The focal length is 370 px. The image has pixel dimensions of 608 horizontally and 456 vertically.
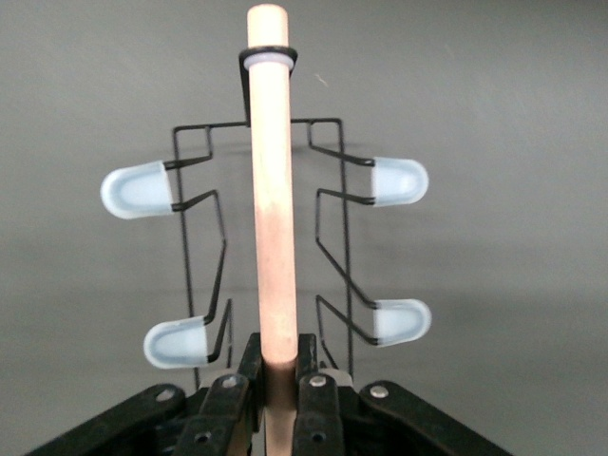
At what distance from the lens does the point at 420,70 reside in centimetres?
36.4

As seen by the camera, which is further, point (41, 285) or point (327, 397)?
point (41, 285)

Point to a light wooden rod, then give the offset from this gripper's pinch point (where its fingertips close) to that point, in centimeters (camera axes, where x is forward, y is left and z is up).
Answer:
(274,199), offset (-3.7, 0.1, 7.3)

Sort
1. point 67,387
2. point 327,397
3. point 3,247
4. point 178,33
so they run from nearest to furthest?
point 327,397, point 178,33, point 3,247, point 67,387

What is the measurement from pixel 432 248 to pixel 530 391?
0.228 metres

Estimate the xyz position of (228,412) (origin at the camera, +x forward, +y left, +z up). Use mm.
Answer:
(101, 22, -50)

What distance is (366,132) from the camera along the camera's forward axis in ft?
1.221

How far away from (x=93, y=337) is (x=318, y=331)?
0.240m

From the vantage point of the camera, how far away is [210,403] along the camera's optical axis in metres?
0.108

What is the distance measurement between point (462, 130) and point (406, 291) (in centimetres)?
18.0

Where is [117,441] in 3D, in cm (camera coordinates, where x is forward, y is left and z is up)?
(9.3, 4.8, -5.3)

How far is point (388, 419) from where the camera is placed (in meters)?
0.100

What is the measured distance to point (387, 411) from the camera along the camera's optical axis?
10.1cm

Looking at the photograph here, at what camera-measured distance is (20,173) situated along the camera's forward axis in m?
0.352

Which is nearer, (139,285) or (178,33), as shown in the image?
(178,33)

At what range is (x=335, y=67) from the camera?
0.357 metres

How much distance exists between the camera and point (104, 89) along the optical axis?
13.55 inches

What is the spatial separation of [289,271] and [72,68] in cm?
33.9
